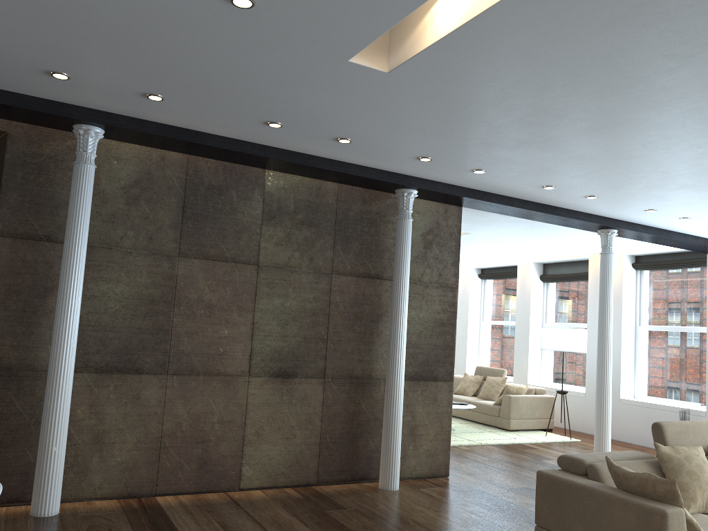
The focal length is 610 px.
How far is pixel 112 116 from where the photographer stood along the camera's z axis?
4.67m

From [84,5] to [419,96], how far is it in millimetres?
1986

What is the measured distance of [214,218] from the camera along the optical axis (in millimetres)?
5440

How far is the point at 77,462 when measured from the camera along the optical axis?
4801 mm

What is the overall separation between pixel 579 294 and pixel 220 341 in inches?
309

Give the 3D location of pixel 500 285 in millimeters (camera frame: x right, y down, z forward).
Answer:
(3131, 435, 13068)

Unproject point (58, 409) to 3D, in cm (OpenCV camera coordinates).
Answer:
(-216, 105, 449)

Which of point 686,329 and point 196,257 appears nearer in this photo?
point 196,257

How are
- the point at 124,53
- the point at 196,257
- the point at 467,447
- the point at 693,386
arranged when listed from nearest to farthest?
1. the point at 124,53
2. the point at 196,257
3. the point at 467,447
4. the point at 693,386

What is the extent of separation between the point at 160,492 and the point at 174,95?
3197 mm

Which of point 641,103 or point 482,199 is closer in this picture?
point 641,103

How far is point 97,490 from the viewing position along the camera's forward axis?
191 inches

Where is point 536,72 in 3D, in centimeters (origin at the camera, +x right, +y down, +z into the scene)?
(103, -109, 347)

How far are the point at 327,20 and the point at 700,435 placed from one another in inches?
164

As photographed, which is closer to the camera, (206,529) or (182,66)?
(182,66)

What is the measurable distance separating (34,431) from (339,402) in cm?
260

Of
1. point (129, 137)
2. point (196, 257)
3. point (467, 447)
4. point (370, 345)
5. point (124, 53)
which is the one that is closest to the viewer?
point (124, 53)

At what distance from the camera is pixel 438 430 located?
21.1ft

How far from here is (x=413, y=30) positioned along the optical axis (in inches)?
134

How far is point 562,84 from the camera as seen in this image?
142 inches

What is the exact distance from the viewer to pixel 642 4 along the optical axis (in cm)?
272

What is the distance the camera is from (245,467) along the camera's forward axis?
5.43 meters

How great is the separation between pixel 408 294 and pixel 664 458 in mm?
2603
